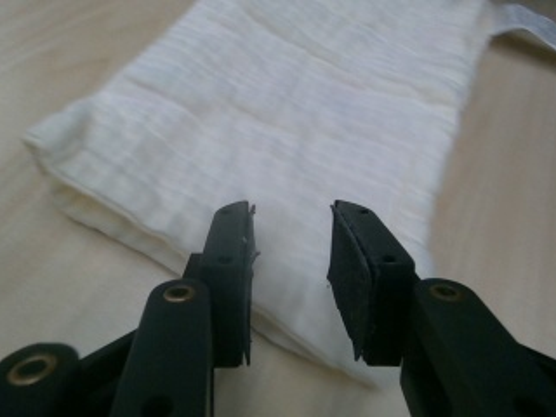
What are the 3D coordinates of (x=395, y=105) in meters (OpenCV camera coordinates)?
(0.060, -0.053, 0.199)

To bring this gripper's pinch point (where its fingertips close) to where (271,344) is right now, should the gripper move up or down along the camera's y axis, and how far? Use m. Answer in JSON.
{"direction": "down", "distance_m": 0.037}

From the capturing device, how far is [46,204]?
0.130 meters

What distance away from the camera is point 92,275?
121 mm

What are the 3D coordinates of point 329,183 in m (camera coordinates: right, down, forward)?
(0.022, -0.011, 0.163)

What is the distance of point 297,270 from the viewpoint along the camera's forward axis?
0.124 m

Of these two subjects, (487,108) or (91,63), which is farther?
(487,108)

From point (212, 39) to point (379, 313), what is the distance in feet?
0.558

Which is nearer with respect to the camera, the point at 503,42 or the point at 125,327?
the point at 125,327

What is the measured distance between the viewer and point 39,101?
0.496 ft

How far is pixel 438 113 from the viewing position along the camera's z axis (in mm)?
203

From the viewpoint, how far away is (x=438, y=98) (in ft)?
0.689

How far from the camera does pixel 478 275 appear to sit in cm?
15.6

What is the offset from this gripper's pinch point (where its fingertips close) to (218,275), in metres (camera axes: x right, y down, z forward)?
(-0.014, 0.005, -0.043)

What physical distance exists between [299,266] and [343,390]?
4.1cm

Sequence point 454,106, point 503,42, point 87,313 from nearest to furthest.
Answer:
1. point 87,313
2. point 454,106
3. point 503,42

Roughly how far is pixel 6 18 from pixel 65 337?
0.158 metres

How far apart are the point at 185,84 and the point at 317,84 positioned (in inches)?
2.64

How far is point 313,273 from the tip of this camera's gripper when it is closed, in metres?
0.021

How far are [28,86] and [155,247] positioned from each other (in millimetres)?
99

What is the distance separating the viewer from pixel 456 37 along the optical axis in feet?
0.808

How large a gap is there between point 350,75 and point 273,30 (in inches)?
1.97

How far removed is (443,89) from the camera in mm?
215

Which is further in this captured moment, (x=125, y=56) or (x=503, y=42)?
(x=503, y=42)

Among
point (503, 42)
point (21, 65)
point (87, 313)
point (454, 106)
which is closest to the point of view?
point (87, 313)

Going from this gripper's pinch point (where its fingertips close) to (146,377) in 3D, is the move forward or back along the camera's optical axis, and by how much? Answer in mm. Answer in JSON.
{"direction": "back", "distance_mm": 65}

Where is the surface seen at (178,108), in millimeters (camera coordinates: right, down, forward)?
(-43, -43, 161)
